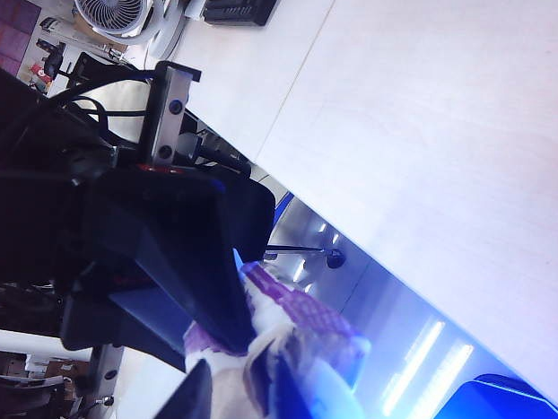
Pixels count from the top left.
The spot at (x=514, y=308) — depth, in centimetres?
Approx. 23.1cm.
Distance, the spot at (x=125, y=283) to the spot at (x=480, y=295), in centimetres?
Approx. 20.3cm.
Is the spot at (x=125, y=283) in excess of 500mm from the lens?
No.
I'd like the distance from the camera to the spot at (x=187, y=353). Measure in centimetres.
Approx. 13.6cm.
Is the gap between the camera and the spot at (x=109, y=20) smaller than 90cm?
No.
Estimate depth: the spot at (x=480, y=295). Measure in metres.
Approx. 0.249m.
